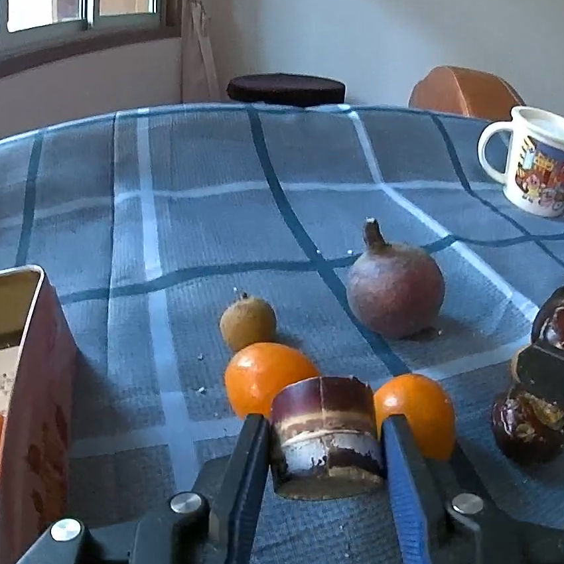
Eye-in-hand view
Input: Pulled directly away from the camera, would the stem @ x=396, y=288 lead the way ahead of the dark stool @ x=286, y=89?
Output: No.
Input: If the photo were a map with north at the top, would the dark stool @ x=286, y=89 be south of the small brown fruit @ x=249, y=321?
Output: No.
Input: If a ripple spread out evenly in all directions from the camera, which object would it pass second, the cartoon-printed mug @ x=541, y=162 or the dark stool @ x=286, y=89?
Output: The dark stool.
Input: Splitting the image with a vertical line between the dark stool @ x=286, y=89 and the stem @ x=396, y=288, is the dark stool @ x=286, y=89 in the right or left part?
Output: Left.
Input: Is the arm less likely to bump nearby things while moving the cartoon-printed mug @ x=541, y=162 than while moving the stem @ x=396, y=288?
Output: No.
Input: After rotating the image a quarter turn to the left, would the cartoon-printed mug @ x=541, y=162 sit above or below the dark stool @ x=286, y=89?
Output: Above.
